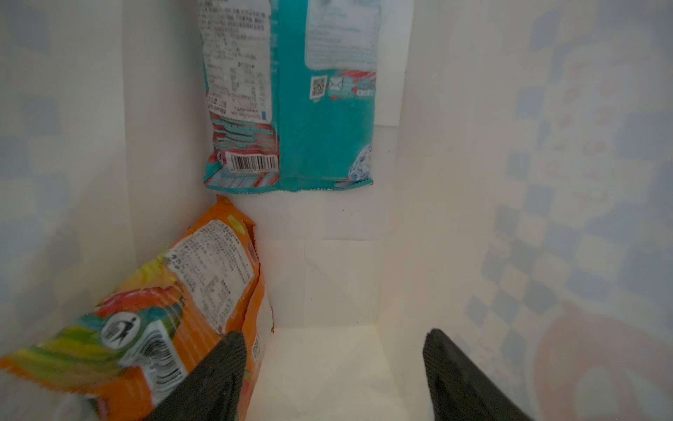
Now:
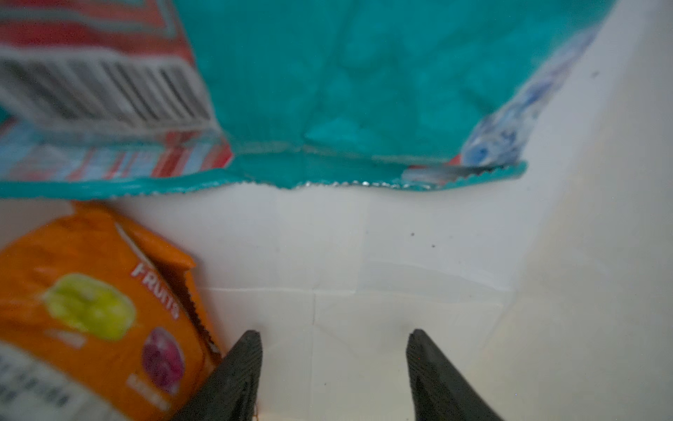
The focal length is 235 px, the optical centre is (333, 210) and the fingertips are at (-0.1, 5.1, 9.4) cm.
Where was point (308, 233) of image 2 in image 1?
[301, 211]
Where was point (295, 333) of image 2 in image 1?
[295, 265]
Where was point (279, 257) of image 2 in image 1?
[290, 222]
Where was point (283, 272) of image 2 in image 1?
[291, 230]
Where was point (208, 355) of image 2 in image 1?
[259, 271]
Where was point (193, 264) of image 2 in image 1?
[256, 224]
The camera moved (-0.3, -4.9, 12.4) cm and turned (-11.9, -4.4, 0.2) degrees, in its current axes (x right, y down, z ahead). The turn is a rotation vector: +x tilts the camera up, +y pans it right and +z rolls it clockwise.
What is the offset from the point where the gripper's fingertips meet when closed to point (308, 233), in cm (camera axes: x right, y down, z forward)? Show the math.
In image 1: (301, 211)
Lens distortion: small
With the camera's turn undone = (301, 211) rotated by (11.9, 4.4, -0.2) degrees = (319, 162)
Disparity in y = 162 - 233 = -71 px
Pixels from centre = 162 - 210 = -48 px
Depth = (focal length · move down - pixels from centre · move ahead) / disparity = (235 · (-4.9) - (-48) · 12.4) / (-71) = (-1151.5 - (-595.2)) / (-71) = -556.3 / (-71) = 7.8 cm
Right of the camera = (x - centre x) · depth / focal length = (308 - 333) · 7.8 / 235 = -0.8 cm
Down from the camera = (y - centre y) · depth / focal length = (233 - 210) · 7.8 / 235 = 0.8 cm
Offset = (right, down, depth) - fingertips = (-0.8, 0.8, 7.8) - (-0.1, 5.1, 9.4) = (-0.7, -4.3, -1.6) cm
Would the fingertips close on that exact spot? no
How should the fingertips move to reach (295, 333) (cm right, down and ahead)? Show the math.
In image 1: (295, 265)
Lens distortion: small
With the camera's turn undone = (295, 265) rotated by (11.9, 4.4, -0.2) degrees = (314, 215)
Disparity in y = 215 - 333 = -118 px
Pixels from centre = 215 - 210 = 5 px
Depth = (focal length · move down - pixels from centre · move ahead) / disparity = (235 · (-4.9) - 5 · 12.4) / (-118) = (-1151.5 - 62) / (-118) = -1213.5 / (-118) = 10.3 cm
Right of the camera ≈ -1.7 cm
Down from the camera ≈ 5.0 cm
Offset = (right, down, depth) - fingertips = (-1.7, 5.0, 10.3) - (-0.1, 5.1, 9.4) = (-1.6, -0.1, 0.9) cm
Would the fingertips close on that exact spot? maybe
